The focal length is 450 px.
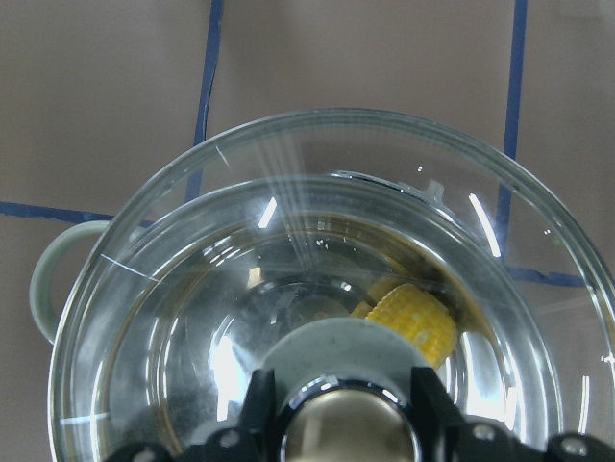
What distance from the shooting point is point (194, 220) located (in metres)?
0.216

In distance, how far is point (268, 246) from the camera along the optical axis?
25.0cm

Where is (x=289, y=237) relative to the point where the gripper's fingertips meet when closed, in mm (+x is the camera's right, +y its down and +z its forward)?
(-23, -54, 86)

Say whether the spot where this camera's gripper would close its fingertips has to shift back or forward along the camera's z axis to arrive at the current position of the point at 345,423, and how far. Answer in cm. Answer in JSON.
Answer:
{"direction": "back", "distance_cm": 3.0}

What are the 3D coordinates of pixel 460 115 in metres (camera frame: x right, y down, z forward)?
(0.118, -0.091, 0.350)

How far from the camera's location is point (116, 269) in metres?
0.204

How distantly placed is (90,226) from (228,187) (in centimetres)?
7.4

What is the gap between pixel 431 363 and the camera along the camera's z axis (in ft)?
0.820

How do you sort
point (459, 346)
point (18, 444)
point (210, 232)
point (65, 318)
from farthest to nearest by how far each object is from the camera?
point (18, 444) → point (459, 346) → point (210, 232) → point (65, 318)

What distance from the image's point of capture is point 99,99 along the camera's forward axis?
35.0 centimetres

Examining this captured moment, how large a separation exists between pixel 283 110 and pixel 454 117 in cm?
13.3

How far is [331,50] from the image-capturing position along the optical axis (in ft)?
1.154

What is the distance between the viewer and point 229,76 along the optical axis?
0.351 metres

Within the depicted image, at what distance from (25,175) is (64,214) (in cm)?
4.4

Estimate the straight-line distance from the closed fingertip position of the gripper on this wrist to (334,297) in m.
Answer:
0.124

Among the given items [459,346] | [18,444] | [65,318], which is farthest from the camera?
[18,444]

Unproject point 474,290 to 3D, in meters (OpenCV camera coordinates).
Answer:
(0.081, 0.029, 0.221)

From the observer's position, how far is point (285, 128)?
8.28 inches

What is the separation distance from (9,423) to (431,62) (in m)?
0.432

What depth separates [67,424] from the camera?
0.638 feet

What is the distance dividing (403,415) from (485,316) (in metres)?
0.110

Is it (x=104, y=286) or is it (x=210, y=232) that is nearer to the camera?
(x=104, y=286)

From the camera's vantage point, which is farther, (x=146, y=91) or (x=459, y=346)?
(x=146, y=91)

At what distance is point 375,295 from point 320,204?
0.087 metres

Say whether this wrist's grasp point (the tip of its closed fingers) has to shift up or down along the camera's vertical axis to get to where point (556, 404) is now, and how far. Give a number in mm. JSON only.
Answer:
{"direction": "down", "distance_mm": 25}

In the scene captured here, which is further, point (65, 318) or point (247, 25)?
point (247, 25)

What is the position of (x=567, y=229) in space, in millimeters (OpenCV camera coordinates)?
(118, -1, 203)
